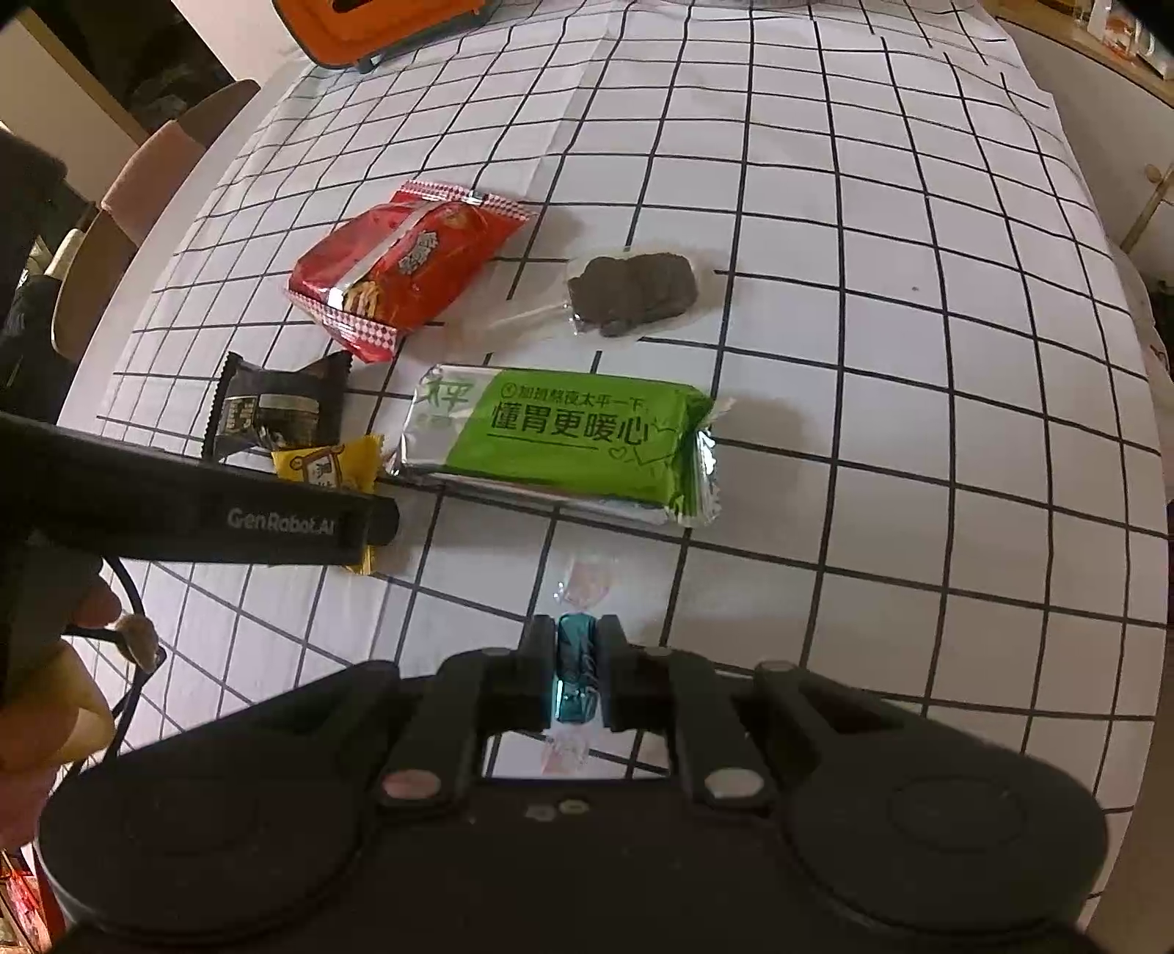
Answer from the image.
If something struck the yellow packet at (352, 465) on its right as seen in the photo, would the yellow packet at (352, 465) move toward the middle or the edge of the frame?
the edge
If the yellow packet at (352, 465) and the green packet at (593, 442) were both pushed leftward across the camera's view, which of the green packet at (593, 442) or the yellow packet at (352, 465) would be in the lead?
the yellow packet
